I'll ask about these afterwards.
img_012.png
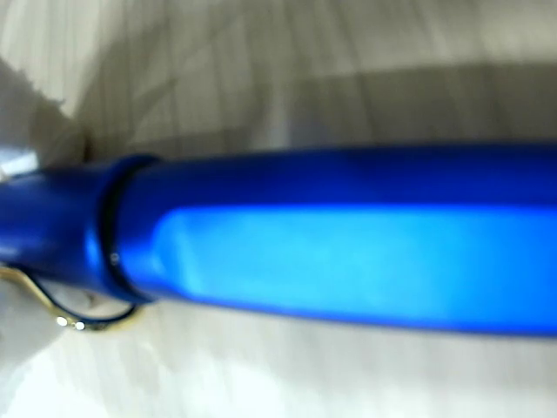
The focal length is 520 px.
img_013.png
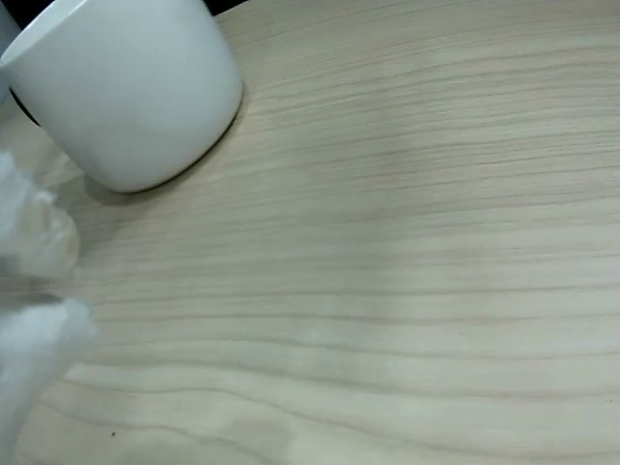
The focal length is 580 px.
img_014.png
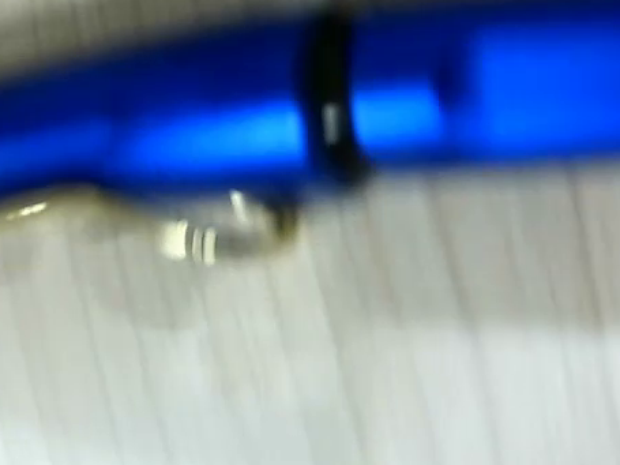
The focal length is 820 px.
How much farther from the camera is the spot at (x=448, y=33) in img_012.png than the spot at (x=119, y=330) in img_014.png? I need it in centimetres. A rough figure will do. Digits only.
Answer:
2
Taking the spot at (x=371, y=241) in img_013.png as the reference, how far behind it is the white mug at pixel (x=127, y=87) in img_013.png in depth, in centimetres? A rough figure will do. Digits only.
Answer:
3
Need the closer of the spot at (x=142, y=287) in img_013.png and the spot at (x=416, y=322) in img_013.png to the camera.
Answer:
spot at (x=416, y=322) in img_013.png
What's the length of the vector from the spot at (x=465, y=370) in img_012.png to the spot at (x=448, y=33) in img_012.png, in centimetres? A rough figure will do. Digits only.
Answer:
6
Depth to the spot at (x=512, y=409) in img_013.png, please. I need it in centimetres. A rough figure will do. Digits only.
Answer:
11
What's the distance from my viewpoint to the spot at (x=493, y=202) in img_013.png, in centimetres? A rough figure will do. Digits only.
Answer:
14
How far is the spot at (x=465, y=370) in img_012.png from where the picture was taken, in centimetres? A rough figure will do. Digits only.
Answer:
9
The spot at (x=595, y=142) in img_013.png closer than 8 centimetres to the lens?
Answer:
No
